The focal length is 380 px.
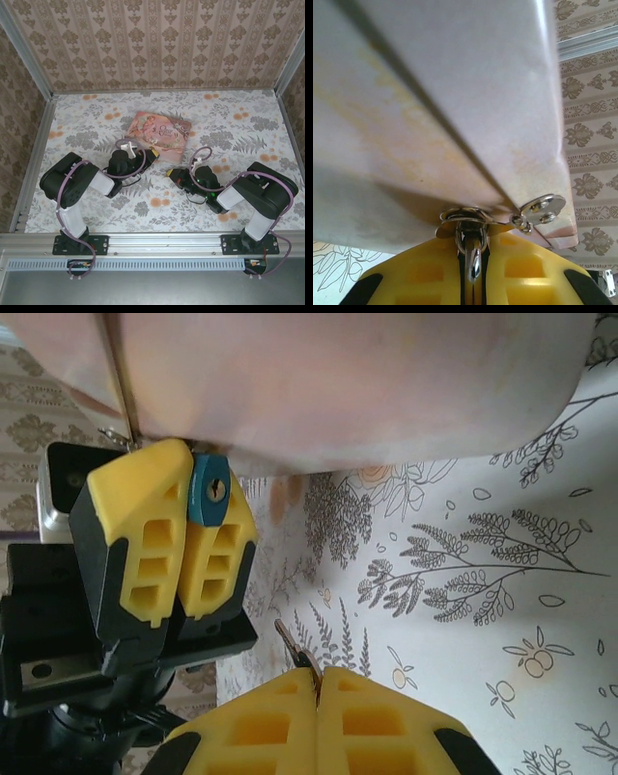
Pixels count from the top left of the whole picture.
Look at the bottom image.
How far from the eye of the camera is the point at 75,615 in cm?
15.1

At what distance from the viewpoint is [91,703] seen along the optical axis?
16.4 centimetres

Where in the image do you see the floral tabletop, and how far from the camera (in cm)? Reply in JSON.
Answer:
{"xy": [484, 582], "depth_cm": 11.3}

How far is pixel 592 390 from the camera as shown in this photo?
0.279 ft

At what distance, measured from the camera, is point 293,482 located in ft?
0.889

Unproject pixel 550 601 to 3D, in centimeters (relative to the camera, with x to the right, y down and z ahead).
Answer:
(6.0, 1.5, 9.4)

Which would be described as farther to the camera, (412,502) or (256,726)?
(412,502)

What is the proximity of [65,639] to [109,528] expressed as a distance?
6.1 centimetres

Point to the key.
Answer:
[290,642]

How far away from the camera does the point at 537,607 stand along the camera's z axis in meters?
0.097

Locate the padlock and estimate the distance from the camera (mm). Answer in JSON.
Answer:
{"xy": [209, 493], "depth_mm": 126}

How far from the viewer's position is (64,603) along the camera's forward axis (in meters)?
0.152

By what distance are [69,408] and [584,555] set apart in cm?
80.0

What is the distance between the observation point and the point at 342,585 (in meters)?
0.199

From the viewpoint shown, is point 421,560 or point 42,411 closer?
point 421,560

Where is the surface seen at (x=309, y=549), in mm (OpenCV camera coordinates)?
(-2, 4, 242)

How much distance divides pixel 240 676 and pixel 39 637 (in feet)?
1.056

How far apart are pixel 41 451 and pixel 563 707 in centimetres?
78.4

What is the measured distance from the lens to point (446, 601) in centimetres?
12.8
